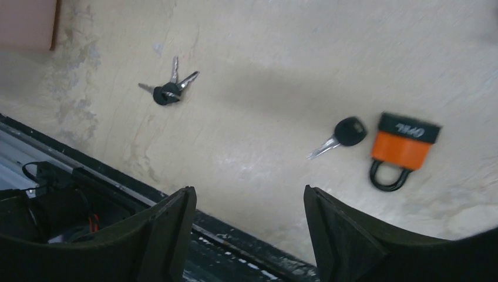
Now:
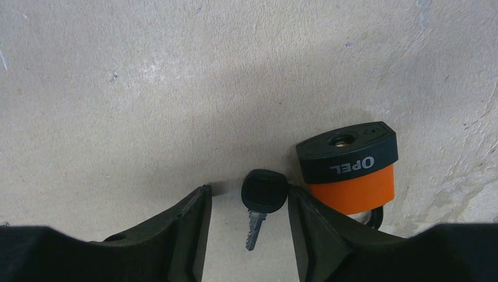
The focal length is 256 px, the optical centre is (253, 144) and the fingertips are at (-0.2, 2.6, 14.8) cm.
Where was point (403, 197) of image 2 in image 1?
[423, 182]
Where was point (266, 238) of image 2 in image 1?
[328, 156]
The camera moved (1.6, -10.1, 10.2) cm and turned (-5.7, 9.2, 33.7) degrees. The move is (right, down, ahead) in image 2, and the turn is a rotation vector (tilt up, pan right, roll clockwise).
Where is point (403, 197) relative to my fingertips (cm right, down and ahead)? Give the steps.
In image 1: (423, 182)
Lens distortion: small
Without the rotation = (423, 182) rotated by (5.7, -9.2, -33.7) degrees = (358, 74)
Parallax in y = 74 − 197 = -123 px
Pixels from centre = 74 − 144 = -70 px
Depth = (focal length × move down − pixels from centre × move ahead) ÷ parallax = (256 × (-10.1) − (-70) × 10.2) ÷ (-123) = (-2585.6 − (-714)) ÷ (-123) = -1871.6 ÷ (-123) = 15.2 cm
Right of the camera = (x − centre x) × depth ÷ focal length = (403 − 253) × 15.2 ÷ 256 = 8.9 cm
Down from the camera = (y − centre y) × depth ÷ focal length = (197 − 144) × 15.2 ÷ 256 = 3.1 cm
Offset = (right, down, depth) − fingertips = (8.9, 3.1, 15.2) − (-0.2, 2.6, 14.8) = (9.1, 0.5, 0.4) cm
Between the fingers? no
